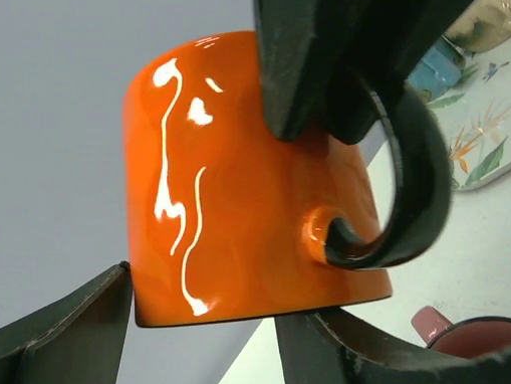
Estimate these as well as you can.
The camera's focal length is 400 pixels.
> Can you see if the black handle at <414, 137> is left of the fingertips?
No
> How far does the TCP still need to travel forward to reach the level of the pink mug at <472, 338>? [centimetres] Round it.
2 cm
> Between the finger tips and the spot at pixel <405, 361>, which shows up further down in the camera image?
The spot at pixel <405, 361>
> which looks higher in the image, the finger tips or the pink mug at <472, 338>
The finger tips
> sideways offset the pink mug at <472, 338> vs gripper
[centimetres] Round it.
Right 16 cm
